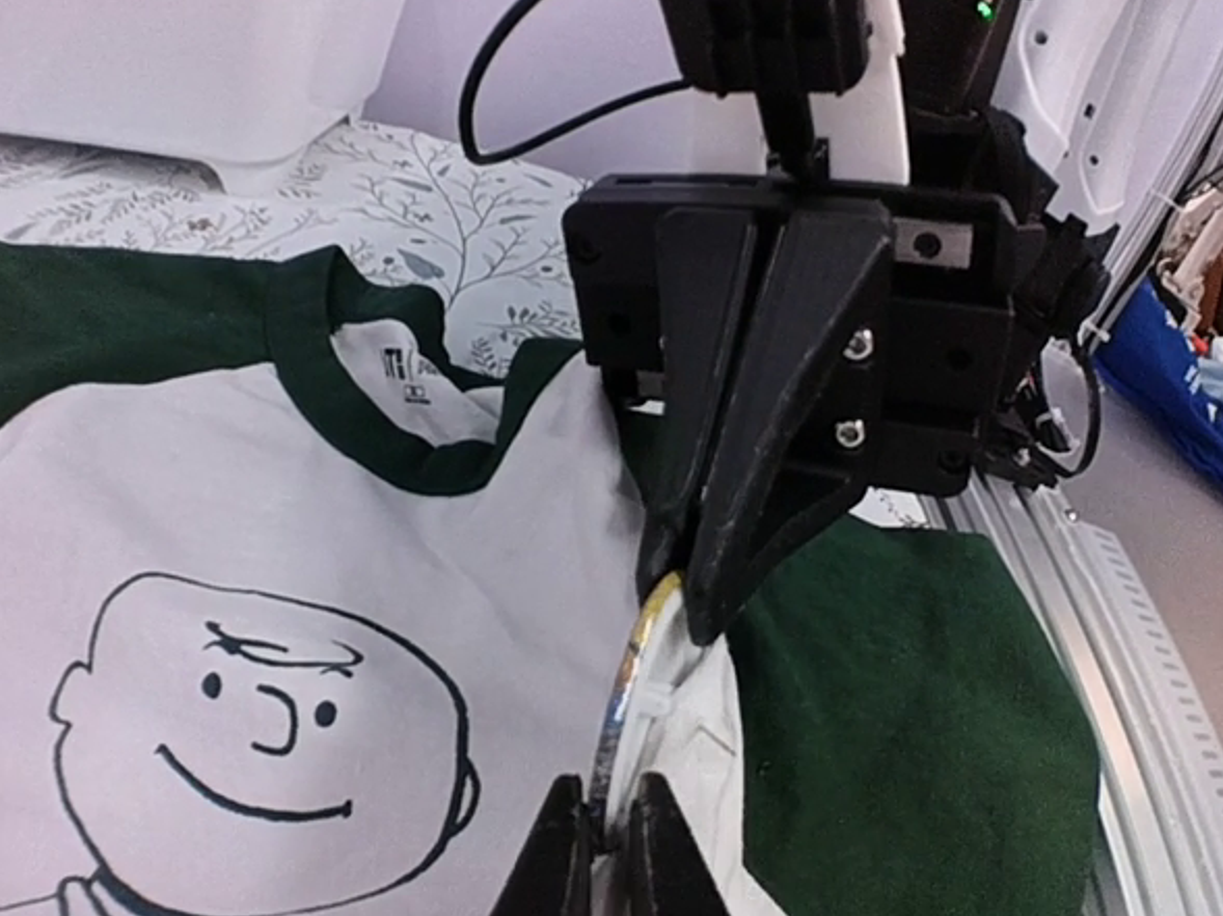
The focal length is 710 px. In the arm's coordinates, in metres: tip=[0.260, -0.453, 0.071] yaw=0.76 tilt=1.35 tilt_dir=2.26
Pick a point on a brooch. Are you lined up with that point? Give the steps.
Brooch: at (638, 680)
Where the gripper would land if lowered straight down: (611, 806)
Error right in the picture ≈ -0.002 m
Error up in the picture ≈ 0.011 m
Picture right, in the arm's axes = (cos(yaw), sin(yaw)) = (cos(0.76), sin(0.76)) = (0.725, 0.689)
Picture up, in the arm's axes = (-sin(yaw), cos(yaw)) = (-0.689, 0.725)
Move = error right × picture right + error up × picture up = -0.002 × (0.725, 0.689) + 0.011 × (-0.689, 0.725) = (-0.009, 0.007) m
Target = tip + move = (0.260, -0.453) + (-0.009, 0.007) = (0.251, -0.446) m
Distance to move = √((-0.009)² + 0.007²) = 0.011 m
Lined up (within 0.02 m)? 0.011 < 0.02, so yes
